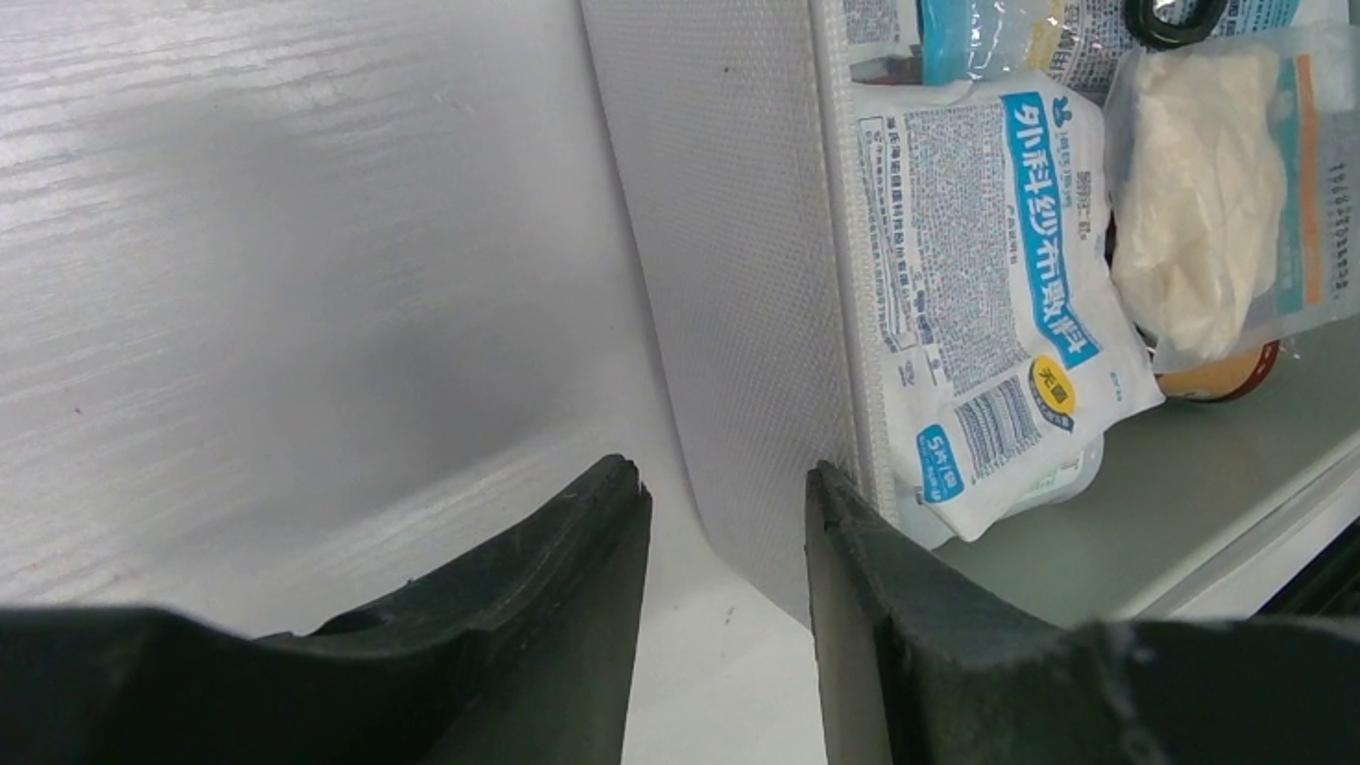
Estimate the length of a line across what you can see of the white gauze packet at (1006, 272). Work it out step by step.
True size ~ 9.2 cm
Edge pixels: (983, 83), (1033, 485)
Size in the image = sqrt((1033 - 983)**2 + (485 - 83)**2) = 405 px
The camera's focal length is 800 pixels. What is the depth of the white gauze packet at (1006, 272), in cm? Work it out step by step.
Depth = focal length * true size / size in the image = 800 * 9.2 / 405 = 18.2 cm
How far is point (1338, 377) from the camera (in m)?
0.28
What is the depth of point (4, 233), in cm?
13.3
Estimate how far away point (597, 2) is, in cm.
16.2
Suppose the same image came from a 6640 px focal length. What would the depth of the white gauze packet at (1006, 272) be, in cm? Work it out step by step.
Depth = focal length * true size / size in the image = 6640 * 9.2 / 405 = 150.8 cm
